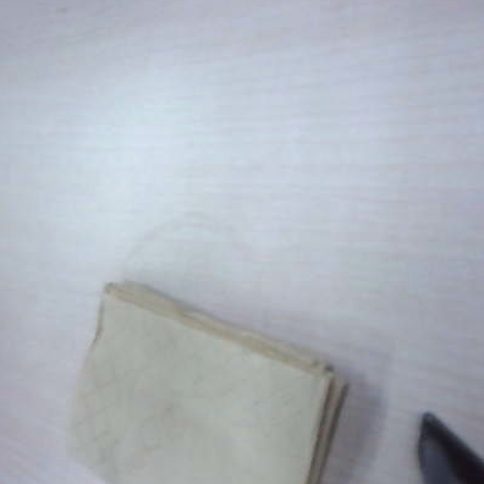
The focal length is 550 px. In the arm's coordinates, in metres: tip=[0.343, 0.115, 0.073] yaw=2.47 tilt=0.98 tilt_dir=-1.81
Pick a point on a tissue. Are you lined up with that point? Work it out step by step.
Tissue: at (209, 410)
Where the gripper would land, going straight down: (285, 419)
Gap right in the image ≈ -0.021 m
Gap up in the image ≈ 0.001 m
Image right, in the arm's axes = (cos(yaw), sin(yaw)) = (cos(2.47), sin(2.47)) = (-0.783, 0.622)
Image up, in the arm's axes = (-sin(yaw), cos(yaw)) = (-0.622, -0.783)
Move = gap right · image right + gap up · image up = -0.021 · (-0.783, 0.622) + 0.001 · (-0.622, -0.783) = (0.016, -0.014) m
Goal = tip + move = (0.343, 0.115) + (0.016, -0.014) = (0.359, 0.101) m
Distance to move = √(0.016² + (-0.014)²) = 0.021 m
Lined up (within 0.02 m)? 0.021 ≥ 0.02, so no
